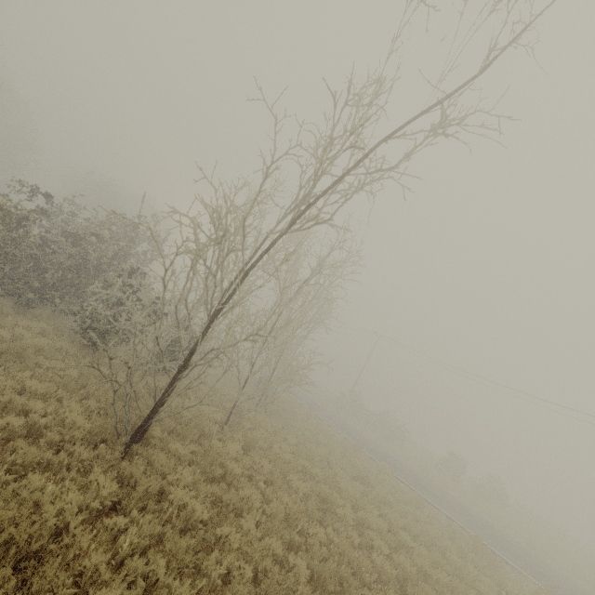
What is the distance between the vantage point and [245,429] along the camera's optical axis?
12.9 meters

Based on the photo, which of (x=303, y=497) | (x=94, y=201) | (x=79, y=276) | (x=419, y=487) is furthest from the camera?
(x=94, y=201)

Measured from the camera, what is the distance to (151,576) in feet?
15.0

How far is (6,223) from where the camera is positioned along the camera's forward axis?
35.7ft

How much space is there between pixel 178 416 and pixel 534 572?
18.0m

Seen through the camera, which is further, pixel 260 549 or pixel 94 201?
pixel 94 201

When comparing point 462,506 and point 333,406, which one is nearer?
point 462,506

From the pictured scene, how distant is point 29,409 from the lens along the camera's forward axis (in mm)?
6691

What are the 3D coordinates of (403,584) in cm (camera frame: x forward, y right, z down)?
(764, 271, 736)

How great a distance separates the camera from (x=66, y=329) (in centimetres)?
1312

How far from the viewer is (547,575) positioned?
1430 centimetres

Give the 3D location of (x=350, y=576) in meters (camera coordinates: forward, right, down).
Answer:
(6.47, 1.16, 6.08)

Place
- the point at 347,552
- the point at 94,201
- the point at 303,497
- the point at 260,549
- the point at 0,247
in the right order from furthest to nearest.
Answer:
1. the point at 94,201
2. the point at 0,247
3. the point at 303,497
4. the point at 347,552
5. the point at 260,549

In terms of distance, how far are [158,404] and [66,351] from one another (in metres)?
6.53

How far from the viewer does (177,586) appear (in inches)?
174

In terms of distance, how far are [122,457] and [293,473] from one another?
6097 mm

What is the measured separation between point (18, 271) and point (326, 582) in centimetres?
1566

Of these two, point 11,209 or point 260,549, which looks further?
point 11,209

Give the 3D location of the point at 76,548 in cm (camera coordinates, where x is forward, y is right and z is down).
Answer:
(416, -309, 350)

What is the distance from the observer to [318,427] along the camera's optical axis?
20688 mm

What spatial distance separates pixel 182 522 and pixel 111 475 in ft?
5.51
